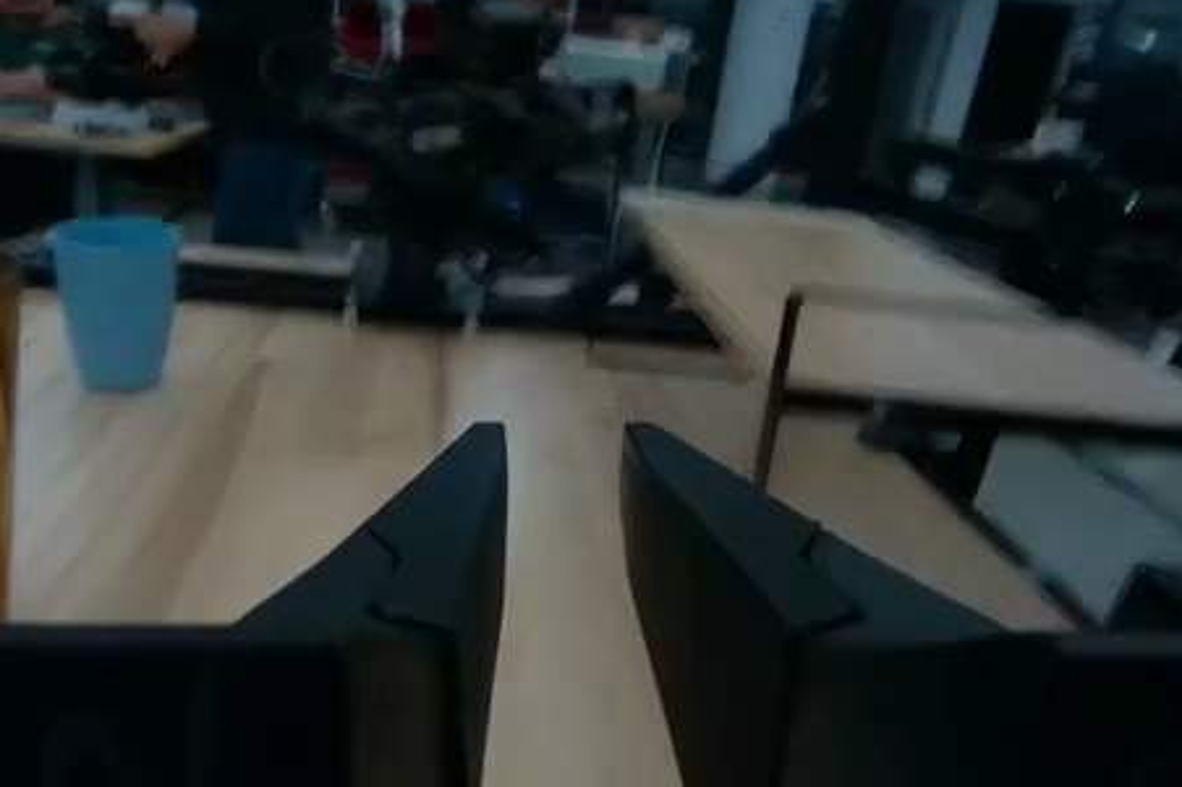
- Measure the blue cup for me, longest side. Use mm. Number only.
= 122
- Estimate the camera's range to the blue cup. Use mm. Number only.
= 533
